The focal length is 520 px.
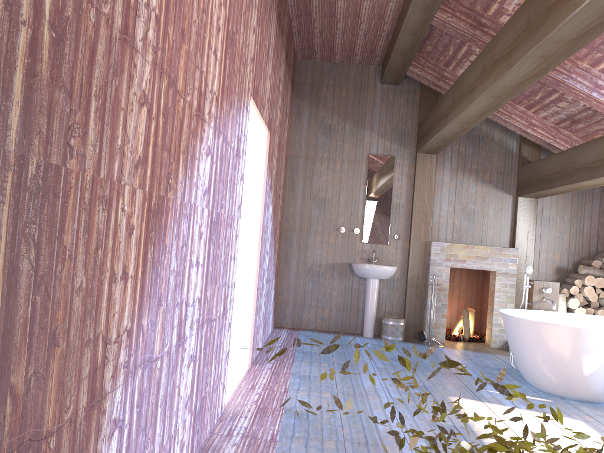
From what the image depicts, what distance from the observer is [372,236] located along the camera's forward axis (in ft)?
23.0

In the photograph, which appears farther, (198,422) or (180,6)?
(198,422)

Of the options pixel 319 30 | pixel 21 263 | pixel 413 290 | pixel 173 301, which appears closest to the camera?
pixel 21 263

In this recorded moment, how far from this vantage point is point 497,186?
7.00m

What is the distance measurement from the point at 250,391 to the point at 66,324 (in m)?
2.94

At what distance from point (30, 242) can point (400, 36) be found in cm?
508

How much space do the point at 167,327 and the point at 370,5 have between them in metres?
4.41

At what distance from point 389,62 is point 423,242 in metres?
2.34

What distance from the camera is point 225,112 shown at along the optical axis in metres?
2.81

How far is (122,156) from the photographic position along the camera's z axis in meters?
1.48

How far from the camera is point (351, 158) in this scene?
7066mm

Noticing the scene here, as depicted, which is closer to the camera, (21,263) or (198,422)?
(21,263)

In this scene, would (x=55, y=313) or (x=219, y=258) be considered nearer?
(x=55, y=313)

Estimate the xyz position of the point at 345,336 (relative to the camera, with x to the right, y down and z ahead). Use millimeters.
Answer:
(554, 1405, 6679)

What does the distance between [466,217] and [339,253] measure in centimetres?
176

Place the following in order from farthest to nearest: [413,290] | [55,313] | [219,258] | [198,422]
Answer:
1. [413,290]
2. [219,258]
3. [198,422]
4. [55,313]

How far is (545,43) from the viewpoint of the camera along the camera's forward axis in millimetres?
3124

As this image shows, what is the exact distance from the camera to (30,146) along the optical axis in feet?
3.35

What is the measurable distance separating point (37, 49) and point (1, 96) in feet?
0.50

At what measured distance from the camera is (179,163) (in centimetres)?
204

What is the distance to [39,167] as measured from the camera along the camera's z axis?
1056 millimetres

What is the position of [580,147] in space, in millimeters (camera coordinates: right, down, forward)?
(2836, -809, 5333)

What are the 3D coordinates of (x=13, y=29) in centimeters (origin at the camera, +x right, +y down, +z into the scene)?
(-52, -35, 94)
